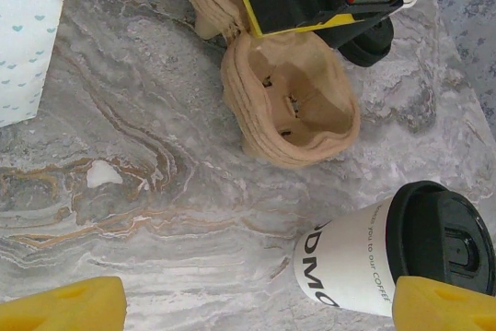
The left/right displacement of the brown pulp cup carrier located at x=293, y=102 relative to the tool tip is 3 cm right.
Compared with the jaws, the black lid located at x=438, y=239 is off to the right.
In the pointing direction, the distance still to close between the jaws and the black lid located at x=438, y=239 is 9 cm.
Projected onto the approach axis, the distance from the fingertips to the brown pulp cup carrier located at x=293, y=102 comes to 24 cm.
